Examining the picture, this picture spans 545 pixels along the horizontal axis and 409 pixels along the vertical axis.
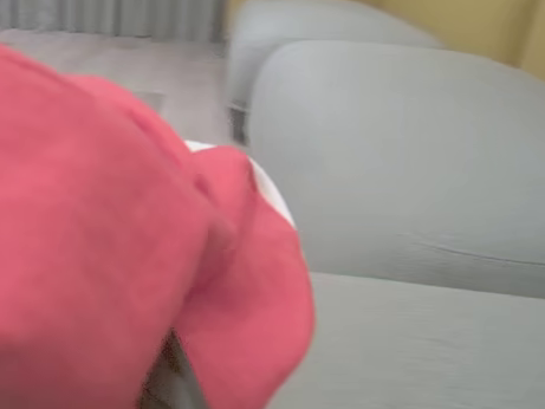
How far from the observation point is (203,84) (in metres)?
2.530

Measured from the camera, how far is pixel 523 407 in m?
0.312

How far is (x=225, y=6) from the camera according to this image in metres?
3.538

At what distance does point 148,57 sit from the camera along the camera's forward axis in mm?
2937

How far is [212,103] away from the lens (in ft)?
7.400

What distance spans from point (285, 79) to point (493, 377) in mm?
990

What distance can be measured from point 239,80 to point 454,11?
670mm

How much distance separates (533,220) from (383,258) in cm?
14.3

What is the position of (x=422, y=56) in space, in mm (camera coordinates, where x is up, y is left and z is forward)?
(313, -302, 1392)

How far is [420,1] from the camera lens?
90.33 inches

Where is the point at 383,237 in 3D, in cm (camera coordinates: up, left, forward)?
(-3.2, -10.2, 61.6)

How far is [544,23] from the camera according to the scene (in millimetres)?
1565

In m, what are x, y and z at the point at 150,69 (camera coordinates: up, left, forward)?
(0.633, 0.555, 2.684)

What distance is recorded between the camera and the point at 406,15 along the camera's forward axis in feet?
7.913

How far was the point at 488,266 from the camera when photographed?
0.586 metres
